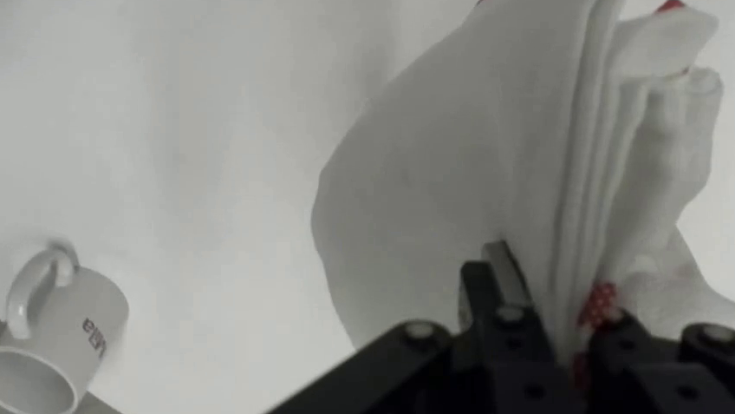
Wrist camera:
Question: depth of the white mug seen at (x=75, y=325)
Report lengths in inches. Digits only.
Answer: 20.6

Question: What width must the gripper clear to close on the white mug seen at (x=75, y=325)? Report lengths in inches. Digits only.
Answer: 3.3

